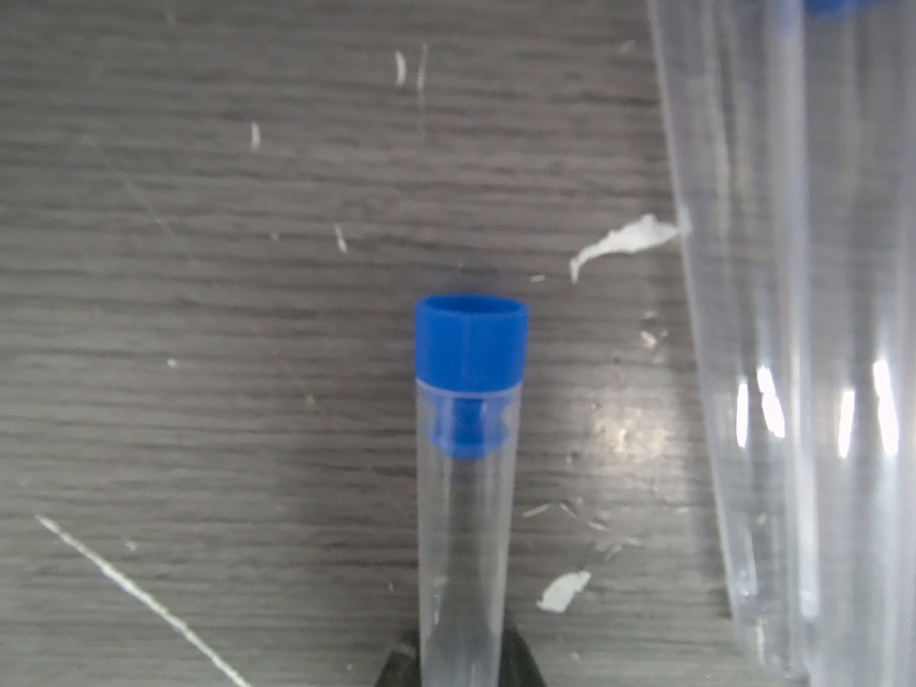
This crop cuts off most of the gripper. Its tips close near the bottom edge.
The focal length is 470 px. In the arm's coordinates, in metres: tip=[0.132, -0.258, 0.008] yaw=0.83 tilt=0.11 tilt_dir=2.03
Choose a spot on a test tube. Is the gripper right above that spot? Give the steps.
Test tube: pixel (454, 679)
Going straight down, the gripper lands at: (445, 668)
Gap right in the image ≈ 0.001 m
Gap up in the image ≈ 0.005 m, ignoring height (the point only appears below the landing spot because of the viewpoint)
Image right, in the arm's axes = (cos(yaw), sin(yaw)) = (cos(0.83), sin(0.83)) = (0.675, 0.738)
Image up, in the arm's axes = (-sin(yaw), cos(yaw)) = (-0.738, 0.675)
Move = gap right × image right + gap up × image up = 0.001 × (0.675, 0.738) + 0.005 × (-0.738, 0.675) = (-0.003, 0.004) m
Goal = tip + move = (0.132, -0.258) + (-0.003, 0.004) = (0.129, -0.254) m
Length of the move = √((-0.003)² + 0.004²) = 0.005 m
Lined up (within 0.02 m)? 0.005 < 0.02, so yes
